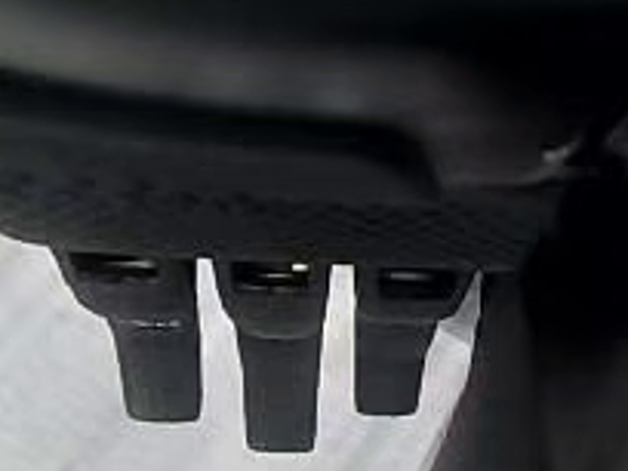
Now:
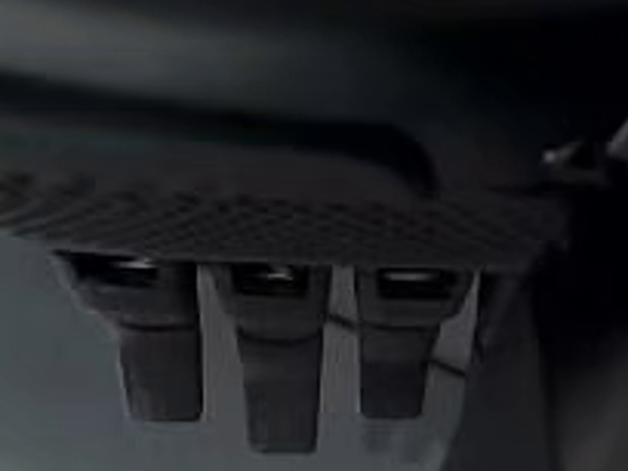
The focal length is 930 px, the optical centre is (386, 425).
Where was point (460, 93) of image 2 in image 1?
on the gripper
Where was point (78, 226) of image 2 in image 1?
on the gripper
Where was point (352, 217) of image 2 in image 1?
on the gripper
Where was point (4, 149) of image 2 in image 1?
on the gripper
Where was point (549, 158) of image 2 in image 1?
on the gripper
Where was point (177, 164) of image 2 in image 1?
on the gripper
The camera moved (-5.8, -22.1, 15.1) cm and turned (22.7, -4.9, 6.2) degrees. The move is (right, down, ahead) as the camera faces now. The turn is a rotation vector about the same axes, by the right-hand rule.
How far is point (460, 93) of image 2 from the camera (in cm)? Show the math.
In image 1: it moves with the camera, so can't triangulate
Depth by eye ≈ 5.7 cm
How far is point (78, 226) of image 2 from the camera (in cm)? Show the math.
In image 1: it moves with the camera, so can't triangulate
Depth by eye ≈ 7.5 cm
